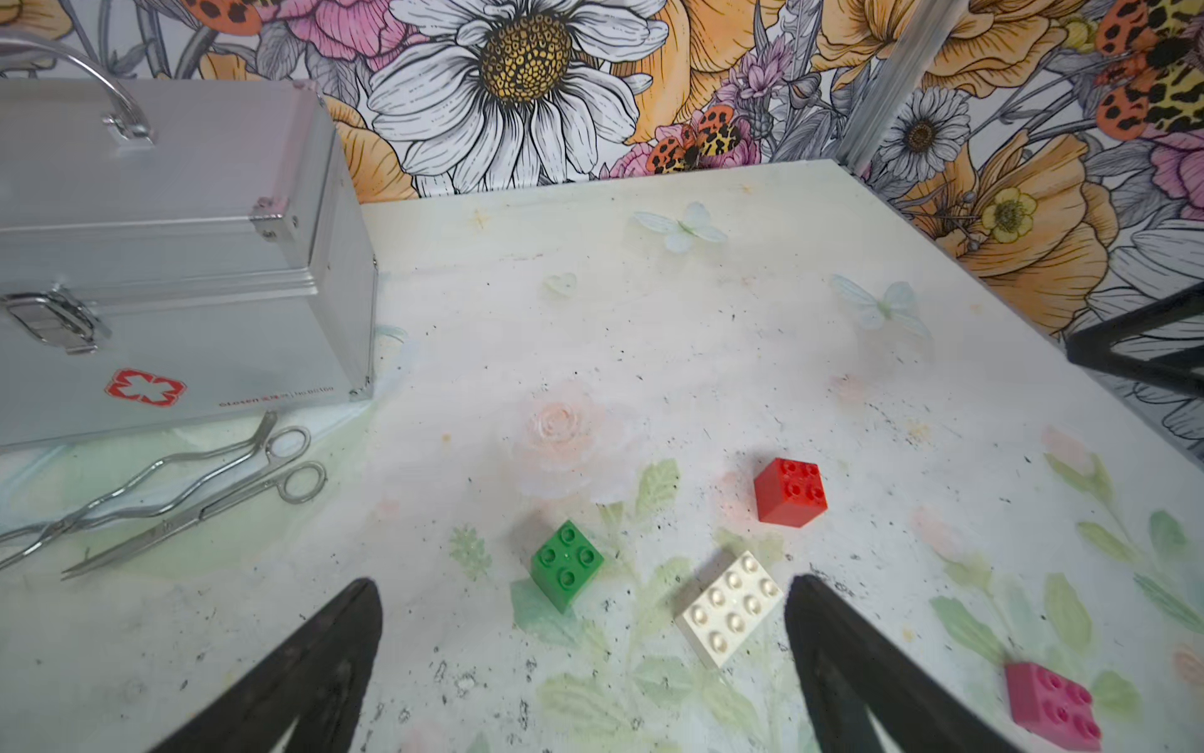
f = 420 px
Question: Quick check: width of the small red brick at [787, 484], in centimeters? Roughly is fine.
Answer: 5

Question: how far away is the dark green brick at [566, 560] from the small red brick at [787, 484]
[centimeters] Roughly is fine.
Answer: 16

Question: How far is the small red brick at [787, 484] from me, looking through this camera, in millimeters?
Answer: 294

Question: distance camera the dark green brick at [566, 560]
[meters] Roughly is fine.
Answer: 0.25

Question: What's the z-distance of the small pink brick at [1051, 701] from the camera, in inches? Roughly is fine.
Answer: 10

